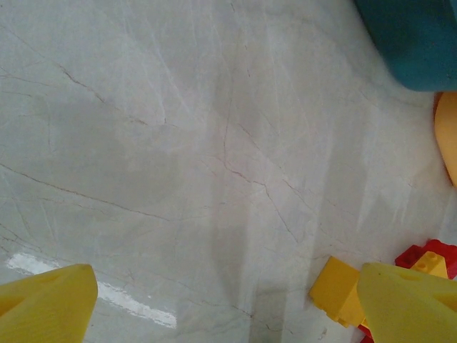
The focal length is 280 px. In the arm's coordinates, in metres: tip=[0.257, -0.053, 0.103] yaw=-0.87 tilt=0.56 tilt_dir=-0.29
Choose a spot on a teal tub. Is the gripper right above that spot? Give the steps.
Teal tub: pixel (418, 36)
Spot straight below the gripper: (158, 211)
Gap right in the image ≈ 0.163 m
Gap up in the image ≈ 0.109 m
Image right, in the arm's axes = (cos(yaw), sin(yaw)) = (cos(-0.87), sin(-0.87)) = (0.645, -0.764)
Image up, in the arm's axes = (-sin(yaw), cos(yaw)) = (0.764, 0.645)
Move = gap right * image right + gap up * image up = 0.163 * (0.645, -0.764) + 0.109 * (0.764, 0.645) = (0.188, -0.054) m
Target = tip + move = (0.257, -0.053) + (0.188, -0.054) = (0.445, -0.107) m
Length of the move = sqrt(0.188^2 + (-0.054)^2) = 0.196 m
Lined up (within 0.02 m)? 0.196 >= 0.02, so no
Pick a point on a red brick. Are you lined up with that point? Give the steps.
Red brick: pixel (414, 255)
Spot straight below the gripper: (158, 211)
Gap right in the image ≈ 0.255 m
Gap up in the image ≈ -0.079 m
Image right, in the arm's axes = (cos(yaw), sin(yaw)) = (cos(-0.87), sin(-0.87)) = (0.645, -0.764)
Image up, in the arm's axes = (-sin(yaw), cos(yaw)) = (0.764, 0.645)
Move = gap right * image right + gap up * image up = 0.255 * (0.645, -0.764) + (-0.079) * (0.764, 0.645) = (0.104, -0.246) m
Target = tip + move = (0.257, -0.053) + (0.104, -0.246) = (0.361, -0.299) m
Length of the move = sqrt(0.104^2 + (-0.246)^2) = 0.267 m
Lined up (within 0.02 m)? 0.267 >= 0.02, so no
